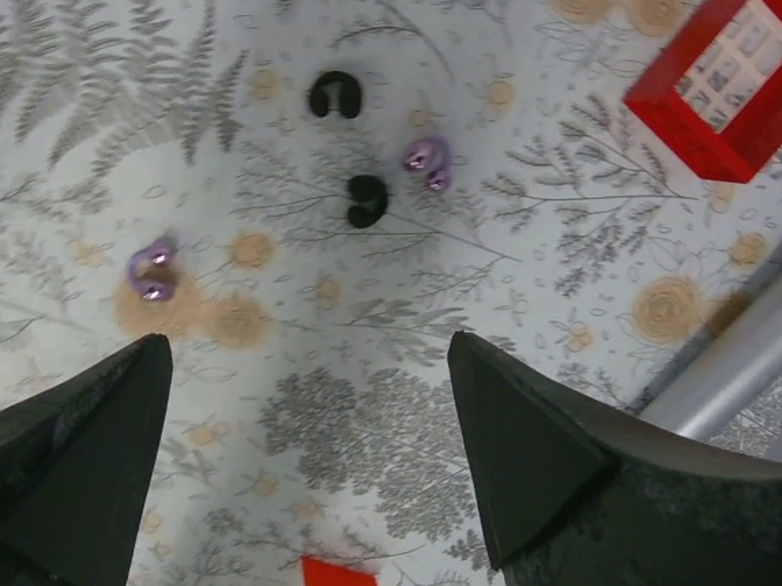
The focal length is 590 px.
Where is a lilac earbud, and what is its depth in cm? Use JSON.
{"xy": [428, 151], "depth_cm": 28.7}
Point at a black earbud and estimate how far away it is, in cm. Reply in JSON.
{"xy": [337, 86], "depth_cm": 28.0}
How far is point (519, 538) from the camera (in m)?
0.100
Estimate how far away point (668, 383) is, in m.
0.340
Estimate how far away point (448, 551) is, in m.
0.354
